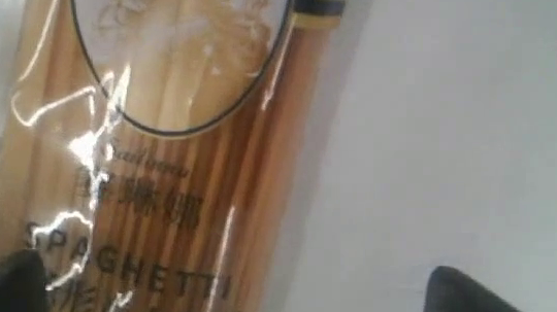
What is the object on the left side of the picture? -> It is a clear plastic pack of spaghetti.
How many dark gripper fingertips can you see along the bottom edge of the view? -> There are two dark fingertips.
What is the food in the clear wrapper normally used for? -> Cooking and eating as a meal
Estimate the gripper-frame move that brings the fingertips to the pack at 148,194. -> Left by 2.3 cm; up by 1.8 cm; forward by 1.9 cm
